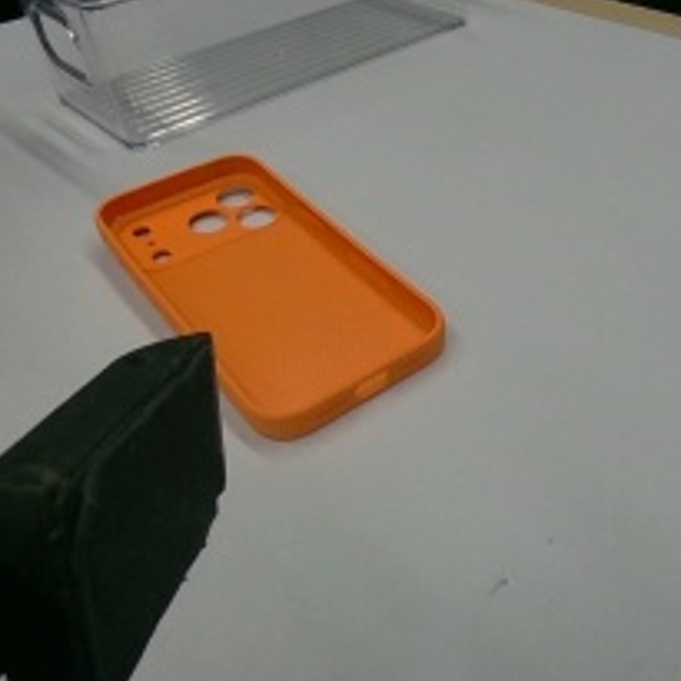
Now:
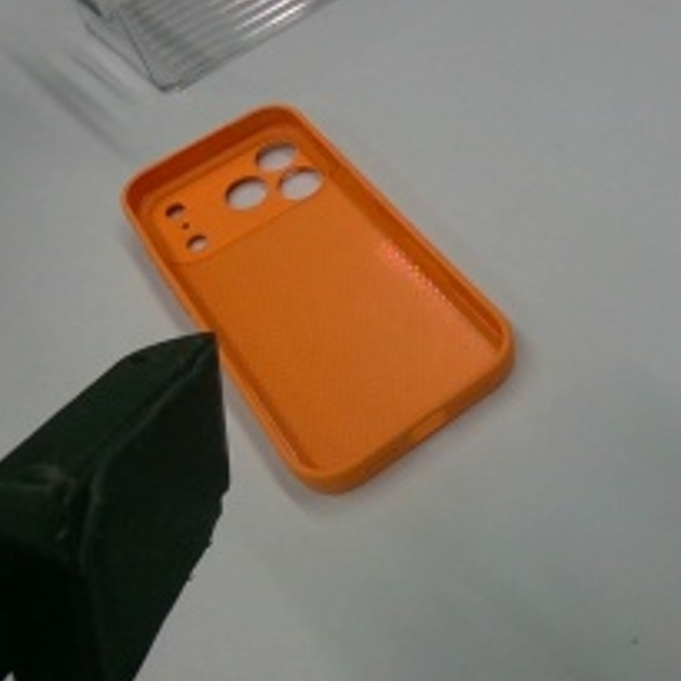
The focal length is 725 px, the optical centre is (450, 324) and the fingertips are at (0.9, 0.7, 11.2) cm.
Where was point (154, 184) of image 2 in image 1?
[125, 208]
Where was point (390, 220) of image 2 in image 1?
[340, 242]
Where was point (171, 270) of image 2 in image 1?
[139, 273]
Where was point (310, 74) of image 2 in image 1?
[269, 142]
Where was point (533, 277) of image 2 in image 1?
[462, 285]
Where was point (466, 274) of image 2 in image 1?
[404, 282]
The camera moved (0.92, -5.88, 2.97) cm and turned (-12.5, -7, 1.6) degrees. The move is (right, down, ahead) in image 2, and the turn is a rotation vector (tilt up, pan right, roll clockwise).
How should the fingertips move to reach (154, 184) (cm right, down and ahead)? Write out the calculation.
Match in image 1: (125, 208)
Lens distortion: small
With the camera's turn undone = (125, 208) rotated by (12.5, 7, -1.6) degrees = (206, 55)
Disparity in y = 55 - 184 = -129 px
Pixels from centre = 55 - 324 = -269 px
Depth = (focal length × move down - pixels from centre × move ahead) / disparity = (725 × (-5.88) - (-269) × 2.97) / (-129) = (-4263 - (-798.93)) / (-129) = -3464.07 / (-129) = 26.9 cm
Right of the camera = (x - centre x) × depth / focal length = (154 - 450) × 26.9 / 725 = -11.0 cm
Down from the camera = (y - centre y) × depth / focal length = (184 - 324) × 26.9 / 725 = -5.2 cm
From the fingertips = (right, down, depth) - fingertips = (-11.0, -5.2, 26.9) - (0.9, 0.7, 11.2) = (-11.9, -5.9, 15.7) cm
Between the fingers? no
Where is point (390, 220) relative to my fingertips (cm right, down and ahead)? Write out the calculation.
Match in image 1: (340, 242)
Lens distortion: small
With the camera's turn undone = (340, 242) rotated by (12.5, 7, -1.6) degrees = (422, 79)
Disparity in y = 79 - 220 = -141 px
Pixels from centre = 79 - 324 = -245 px
Depth = (focal length × move down - pixels from centre × move ahead) / disparity = (725 × (-5.88) - (-245) × 2.97) / (-141) = (-4263 - (-727.65)) / (-141) = -3535.35 / (-141) = 25.1 cm
Right of the camera = (x - centre x) × depth / focal length = (390 - 450) × 25.1 / 725 = -2.1 cm
Down from the camera = (y - centre y) × depth / focal length = (220 - 324) × 25.1 / 725 = -3.6 cm
From the fingertips = (right, down, depth) - fingertips = (-2.1, -3.6, 25.1) - (0.9, 0.7, 11.2) = (-3.0, -4.3, 13.9) cm
Between the fingers? no
